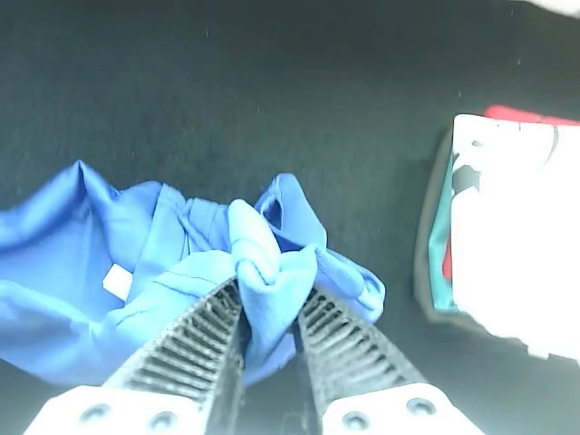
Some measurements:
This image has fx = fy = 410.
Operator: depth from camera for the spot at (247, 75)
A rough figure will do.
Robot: 14 inches
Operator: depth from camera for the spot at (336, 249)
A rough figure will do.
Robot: 13 inches
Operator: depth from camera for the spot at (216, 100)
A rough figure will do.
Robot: 14 inches
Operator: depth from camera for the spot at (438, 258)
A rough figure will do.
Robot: 11 inches
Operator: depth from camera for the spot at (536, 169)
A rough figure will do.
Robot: 11 inches
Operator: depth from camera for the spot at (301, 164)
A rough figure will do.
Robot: 13 inches
